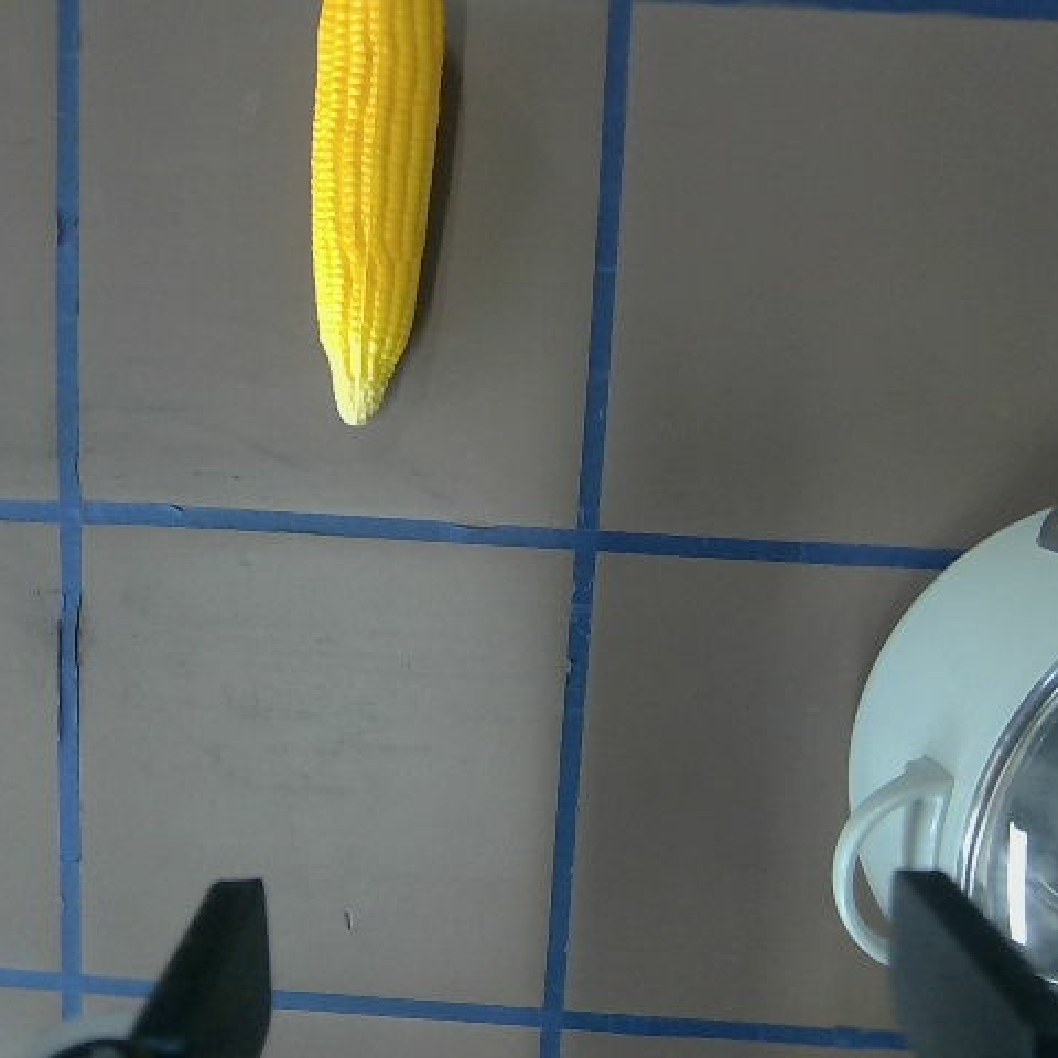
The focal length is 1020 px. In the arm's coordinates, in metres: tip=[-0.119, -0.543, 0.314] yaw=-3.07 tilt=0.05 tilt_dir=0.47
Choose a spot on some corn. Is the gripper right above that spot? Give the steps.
Corn: pixel (380, 45)
Spot straight below the gripper: (549, 572)
Error right in the image ≈ -0.066 m
Error up in the image ≈ 0.219 m
Image right, in the arm's axes = (cos(yaw), sin(yaw)) = (cos(-3.07), sin(-3.07)) = (-0.997, -0.072)
Image up, in the arm's axes = (-sin(yaw), cos(yaw)) = (0.072, -0.997)
Move = error right × image right + error up × image up = -0.066 × (-0.997, -0.072) + 0.219 × (0.072, -0.997) = (0.082, -0.214) m
Goal = tip + move = (-0.119, -0.543) + (0.082, -0.214) = (-0.037, -0.757) m
Length of the move = √(0.082² + (-0.214)²) = 0.229 m
Lined up (within 0.02 m)? 0.229 ≥ 0.02, so no
